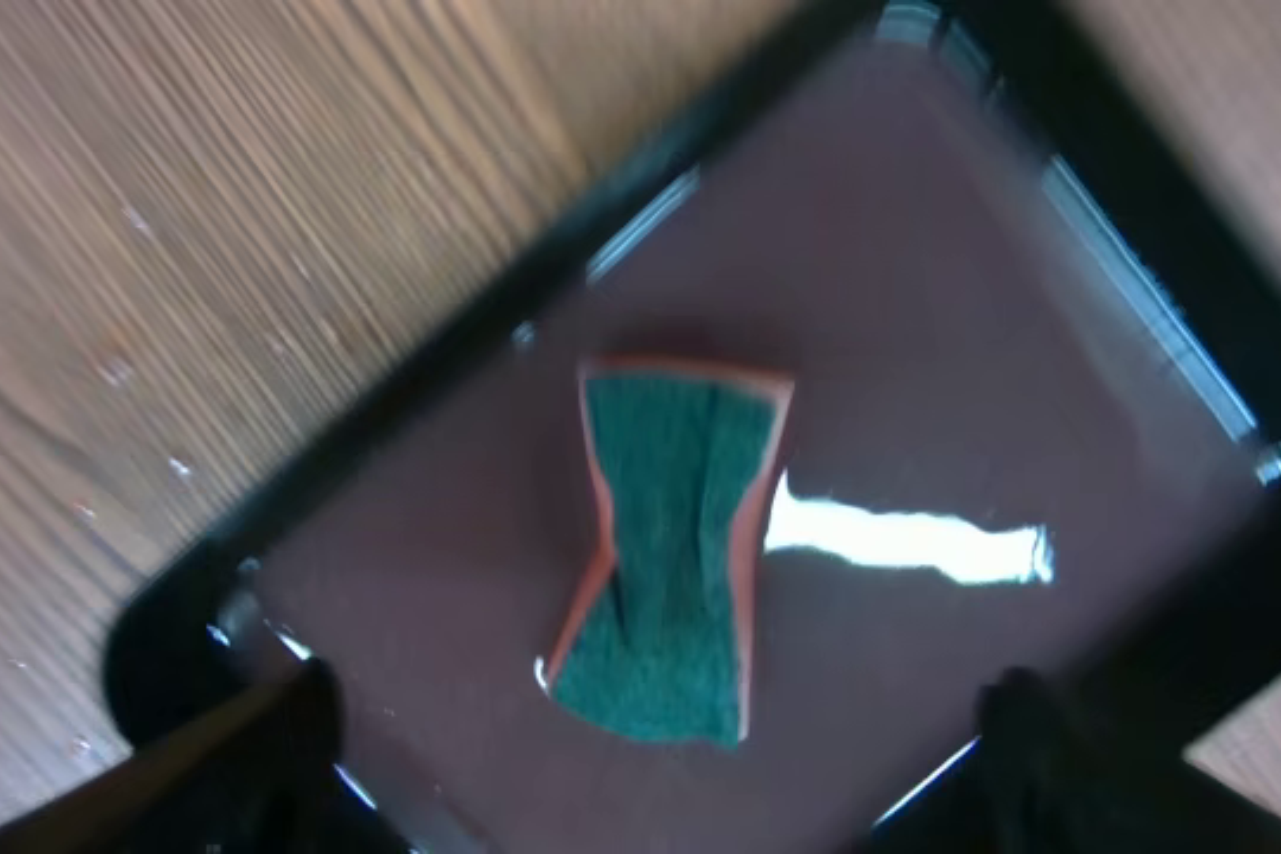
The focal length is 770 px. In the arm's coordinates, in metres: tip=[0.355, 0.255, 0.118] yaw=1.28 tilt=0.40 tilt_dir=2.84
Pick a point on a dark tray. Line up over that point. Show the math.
Dark tray: at (1180, 667)
Where the gripper would land: (658, 548)
Gap right in the image ~ 0.134 m
Gap up in the image ~ -0.031 m
Image right, in the arm's axes = (cos(yaw), sin(yaw)) = (cos(1.28), sin(1.28)) = (0.287, 0.958)
Image up, in the arm's axes = (-sin(yaw), cos(yaw)) = (-0.958, 0.287)
Move = gap right * image right + gap up * image up = 0.134 * (0.287, 0.958) + (-0.031) * (-0.958, 0.287) = (0.068, 0.119) m
Target = tip + move = (0.355, 0.255) + (0.068, 0.119) = (0.423, 0.374) m
Length of the move = sqrt(0.068**2 + 0.119**2) = 0.137 m
Lined up before moving (within 0.02 m)? 0.137 >= 0.02, so no
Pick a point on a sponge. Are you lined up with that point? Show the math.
Sponge: at (648, 672)
Where the gripper would land: (658, 548)
Gap right in the image ~ -0.002 m
Gap up in the image ~ -0.031 m
Image right, in the arm's axes = (cos(yaw), sin(yaw)) = (cos(1.28), sin(1.28)) = (0.287, 0.958)
Image up, in the arm's axes = (-sin(yaw), cos(yaw)) = (-0.958, 0.287)
Move = gap right * image right + gap up * image up = -0.002 * (0.287, 0.958) + (-0.031) * (-0.958, 0.287) = (0.029, -0.011) m
Target = tip + move = (0.355, 0.255) + (0.029, -0.011) = (0.384, 0.244) m
Length of the move = sqrt(0.029**2 + (-0.011)**2) = 0.031 m
Lined up (within 0.02 m)? 0.031 >= 0.02, so no
